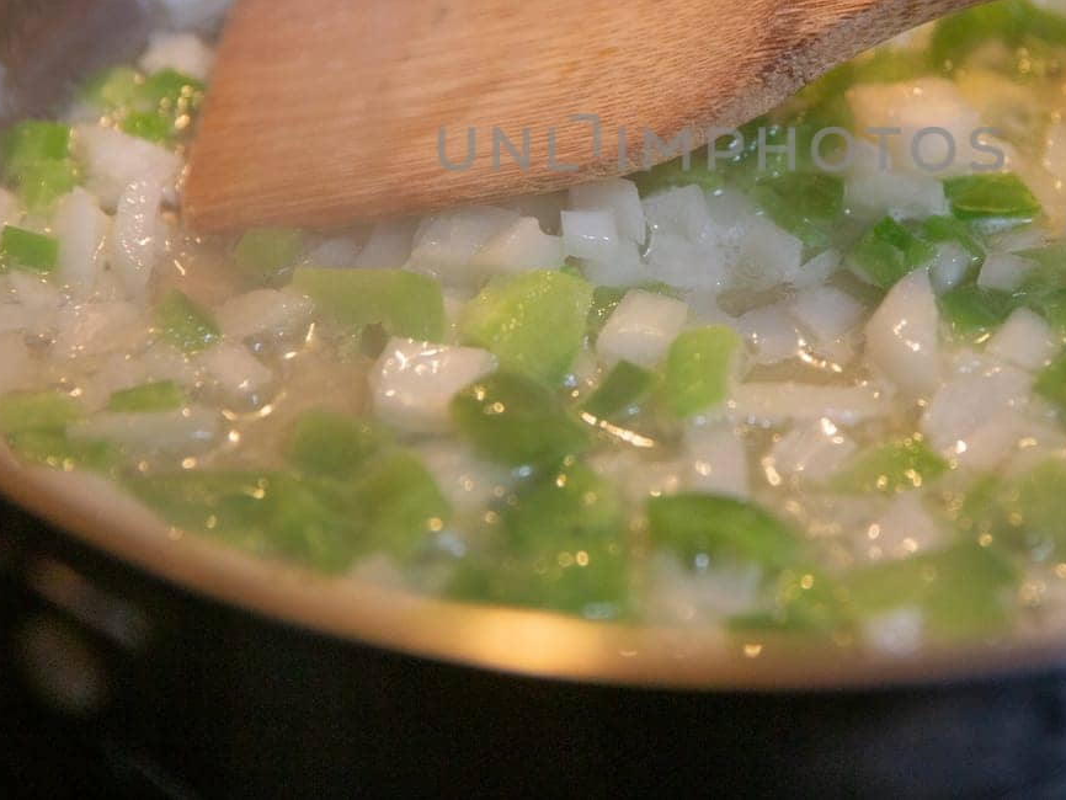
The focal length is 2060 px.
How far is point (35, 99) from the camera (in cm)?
25.4
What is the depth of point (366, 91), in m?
0.24
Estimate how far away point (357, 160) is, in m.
0.23
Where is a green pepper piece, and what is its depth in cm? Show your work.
Location: (555, 550)
Edges: (446, 592), (627, 527)
Size in the image = sqrt((627 - 446)**2 + (592 - 527)**2) = 192 px
True size ~ 1.8 cm
Depth = focal length * true size / size in the image = 2060 * 1.8 / 192 = 19.3 cm
